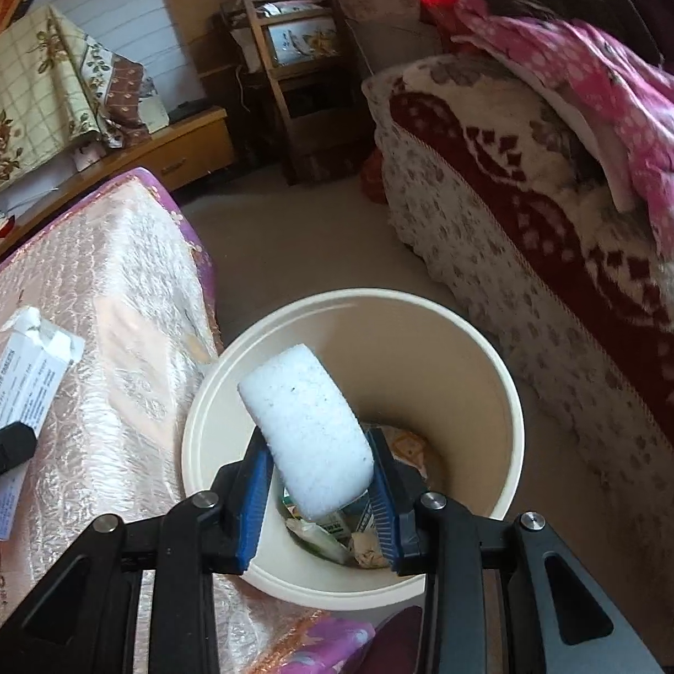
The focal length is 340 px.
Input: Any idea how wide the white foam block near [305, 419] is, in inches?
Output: I'd put it at 1.1 inches.
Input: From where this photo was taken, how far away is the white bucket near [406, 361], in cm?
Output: The white bucket near [406, 361] sits about 33.5 centimetres away.
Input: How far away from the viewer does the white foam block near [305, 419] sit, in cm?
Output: It's about 10.7 centimetres away.
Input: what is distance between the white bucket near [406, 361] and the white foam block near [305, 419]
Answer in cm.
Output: About 24.8 centimetres.
